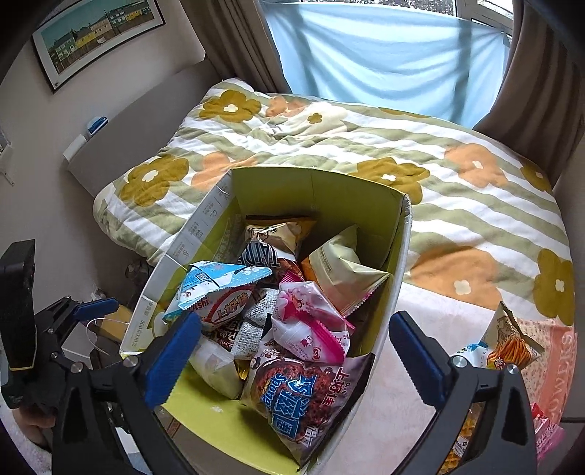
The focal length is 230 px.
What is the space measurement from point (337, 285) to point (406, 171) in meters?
0.596

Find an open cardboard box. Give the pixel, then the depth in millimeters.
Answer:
[402, 238], 199 millimeters

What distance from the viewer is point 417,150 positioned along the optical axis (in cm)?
67.7

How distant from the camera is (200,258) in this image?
0.969 ft

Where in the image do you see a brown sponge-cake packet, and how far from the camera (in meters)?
(296,398), 0.136 meters

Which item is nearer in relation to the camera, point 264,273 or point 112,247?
point 264,273

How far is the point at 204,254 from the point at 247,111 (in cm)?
92.1

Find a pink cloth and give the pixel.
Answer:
(552, 351)

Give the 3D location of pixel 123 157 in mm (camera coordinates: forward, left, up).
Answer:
(768, 803, 431)

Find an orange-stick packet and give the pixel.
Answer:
[512,347]

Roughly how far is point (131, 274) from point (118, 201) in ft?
1.586

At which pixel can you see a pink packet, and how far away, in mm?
(311, 322), 180 mm

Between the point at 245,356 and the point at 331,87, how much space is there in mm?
1436

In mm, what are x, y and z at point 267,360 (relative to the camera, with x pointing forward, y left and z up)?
(172, 22, -94)

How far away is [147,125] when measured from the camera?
0.815 m

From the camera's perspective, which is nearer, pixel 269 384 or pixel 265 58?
pixel 269 384

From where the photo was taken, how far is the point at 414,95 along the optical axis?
898mm

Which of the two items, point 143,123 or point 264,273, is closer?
point 264,273

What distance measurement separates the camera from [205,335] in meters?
0.241

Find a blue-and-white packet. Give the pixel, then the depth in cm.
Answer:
(219,289), 22.0 cm

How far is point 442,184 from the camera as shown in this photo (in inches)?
22.88

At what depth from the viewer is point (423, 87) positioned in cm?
82.8

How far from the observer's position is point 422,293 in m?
0.288
